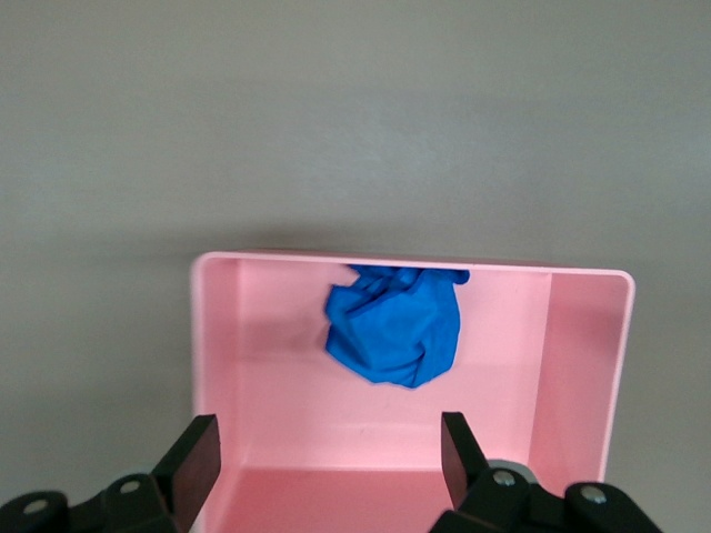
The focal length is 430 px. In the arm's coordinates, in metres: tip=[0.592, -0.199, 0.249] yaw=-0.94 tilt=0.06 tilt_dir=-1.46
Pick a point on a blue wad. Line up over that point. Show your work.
Blue wad: pixel (394, 328)
Spot straight below the gripper: (329, 295)
Error right in the picture ≈ 0.054 m
Error up in the picture ≈ -0.022 m
Picture right, in the arm's axes = (cos(yaw), sin(yaw)) = (cos(-0.94), sin(-0.94)) = (0.590, -0.808)
Picture up, in the arm's axes = (-sin(yaw), cos(yaw)) = (0.808, 0.590)
Move = error right × picture right + error up × picture up = 0.054 × (0.590, -0.808) + (-0.022) × (0.808, 0.590) = (0.014, -0.057) m
Goal = tip + move = (0.592, -0.199) + (0.014, -0.057) = (0.606, -0.256) m
Length of the move = √(0.014² + (-0.057)²) = 0.059 m
Lined up already (within 0.02 m)? 0.059 ≥ 0.02, so no
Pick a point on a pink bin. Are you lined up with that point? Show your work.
Pink bin: pixel (578, 366)
Spot straight below the gripper: (329, 295)
Error right in the picture ≈ 0.217 m
Error up in the picture ≈ -0.061 m
Picture right, in the arm's axes = (cos(yaw), sin(yaw)) = (cos(-0.94), sin(-0.94)) = (0.590, -0.808)
Picture up, in the arm's axes = (-sin(yaw), cos(yaw)) = (0.808, 0.590)
Move = error right × picture right + error up × picture up = 0.217 × (0.590, -0.808) + (-0.061) × (0.808, 0.590) = (0.079, -0.211) m
Goal = tip + move = (0.592, -0.199) + (0.079, -0.211) = (0.671, -0.410) m
Length of the move = √(0.079² + (-0.211)²) = 0.225 m
Lined up (within 0.02 m)? 0.225 ≥ 0.02, so no
